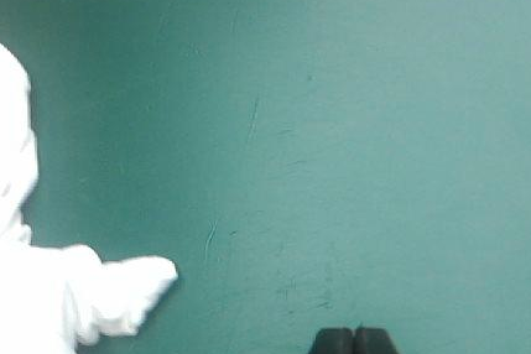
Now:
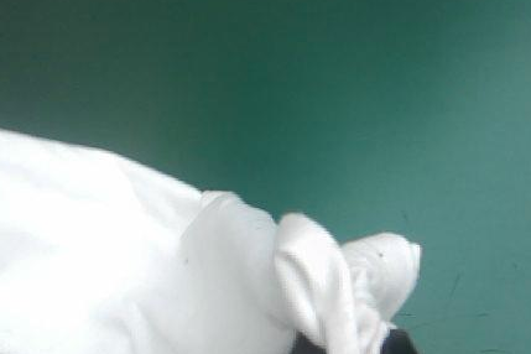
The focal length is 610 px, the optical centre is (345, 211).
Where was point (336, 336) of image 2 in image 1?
moved
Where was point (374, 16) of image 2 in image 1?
out of view
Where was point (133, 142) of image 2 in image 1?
out of view
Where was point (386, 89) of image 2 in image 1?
out of view
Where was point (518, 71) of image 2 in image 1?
out of view
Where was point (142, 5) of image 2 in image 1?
out of view
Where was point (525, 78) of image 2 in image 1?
out of view
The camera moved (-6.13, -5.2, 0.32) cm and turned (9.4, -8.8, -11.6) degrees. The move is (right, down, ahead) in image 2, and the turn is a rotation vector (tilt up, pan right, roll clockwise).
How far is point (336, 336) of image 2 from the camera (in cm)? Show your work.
Match in image 1: it moved, so can't triangulate
Depth: about 10.6 cm
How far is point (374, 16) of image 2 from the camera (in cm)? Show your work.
Match in image 1: out of view, so can't triangulate
Depth: about 48.2 cm
